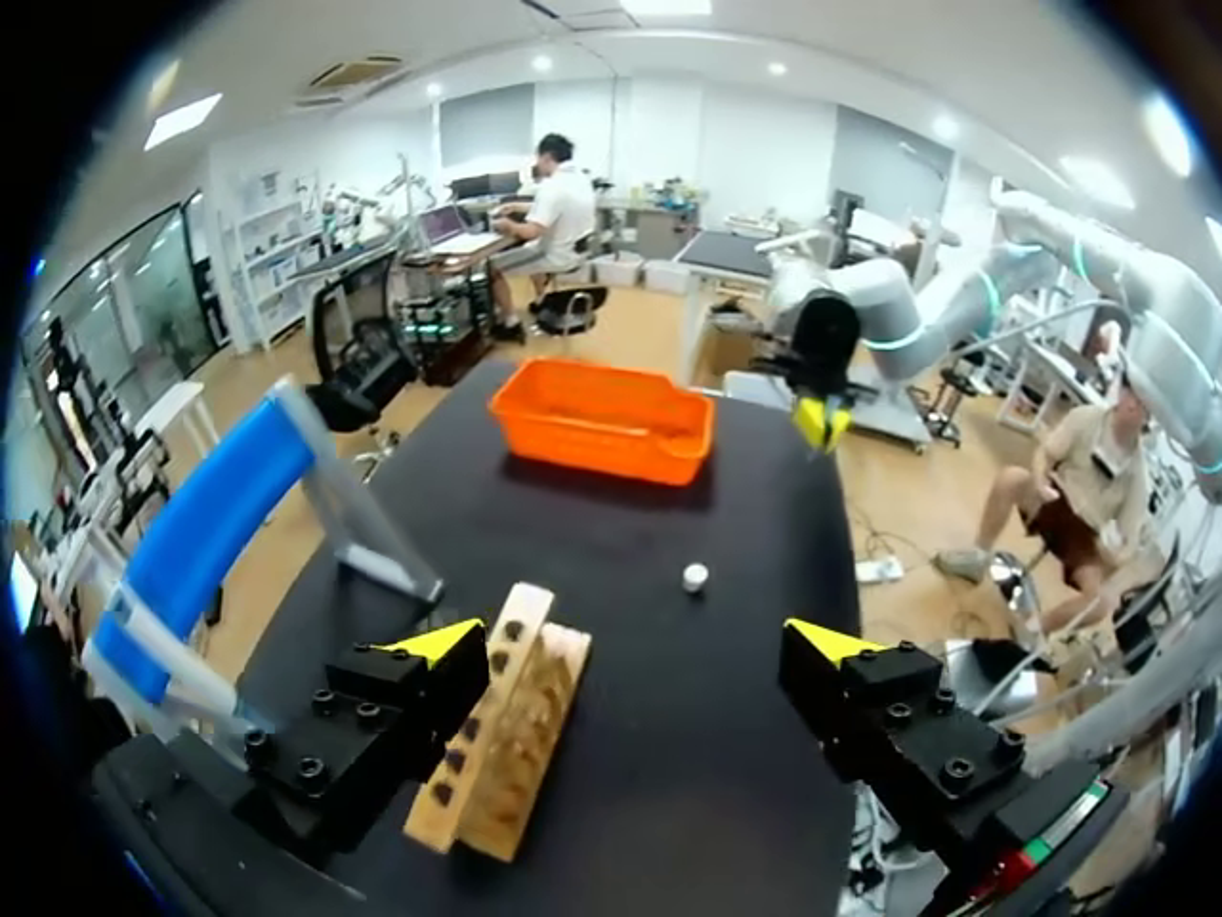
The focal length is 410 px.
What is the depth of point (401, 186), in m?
2.018
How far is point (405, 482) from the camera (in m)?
0.525
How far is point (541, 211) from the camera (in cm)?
184.0
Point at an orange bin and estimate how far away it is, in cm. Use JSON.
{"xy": [558, 428], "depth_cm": 50.9}
